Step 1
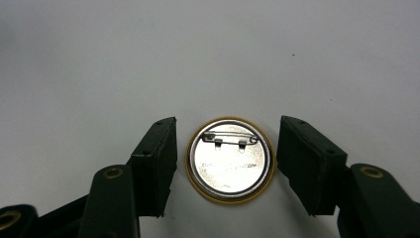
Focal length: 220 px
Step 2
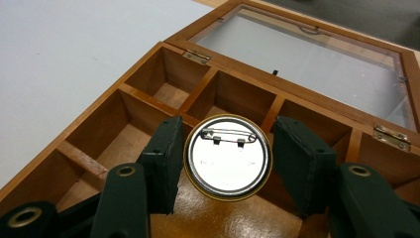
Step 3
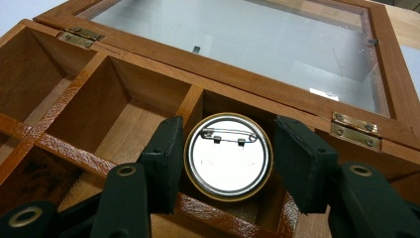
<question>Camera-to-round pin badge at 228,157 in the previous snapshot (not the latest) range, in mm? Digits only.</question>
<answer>89</answer>
